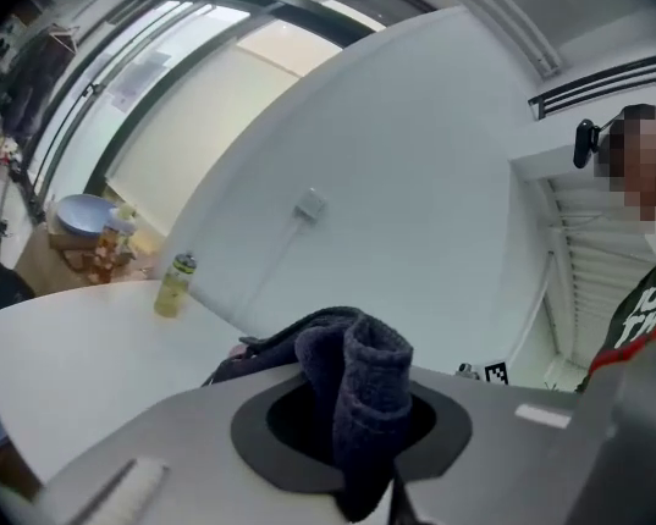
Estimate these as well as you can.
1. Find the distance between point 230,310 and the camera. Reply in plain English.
629 mm from the camera.
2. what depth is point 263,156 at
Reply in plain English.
607 mm.
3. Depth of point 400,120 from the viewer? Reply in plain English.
Around 694 mm.
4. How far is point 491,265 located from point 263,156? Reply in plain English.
Roughly 1322 mm in a straight line.
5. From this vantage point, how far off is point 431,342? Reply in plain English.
It's about 837 mm away.
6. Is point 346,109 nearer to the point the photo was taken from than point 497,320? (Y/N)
Y
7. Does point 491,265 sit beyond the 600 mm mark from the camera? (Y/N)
Y
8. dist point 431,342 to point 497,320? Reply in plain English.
The distance is about 662 mm.
